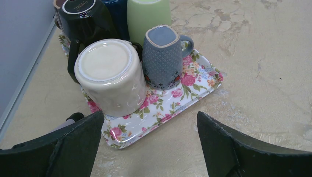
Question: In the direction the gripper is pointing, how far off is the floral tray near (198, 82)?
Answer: Roughly 0.112 meters.

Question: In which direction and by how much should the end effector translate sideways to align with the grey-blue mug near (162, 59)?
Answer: Right: 0.014 meters.

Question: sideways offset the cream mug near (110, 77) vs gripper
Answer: Left: 0.046 meters.

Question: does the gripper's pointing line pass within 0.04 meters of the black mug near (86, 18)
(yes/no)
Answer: No.

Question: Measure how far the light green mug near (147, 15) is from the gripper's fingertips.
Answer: Roughly 0.166 meters.

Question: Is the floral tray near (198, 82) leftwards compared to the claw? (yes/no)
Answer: No.

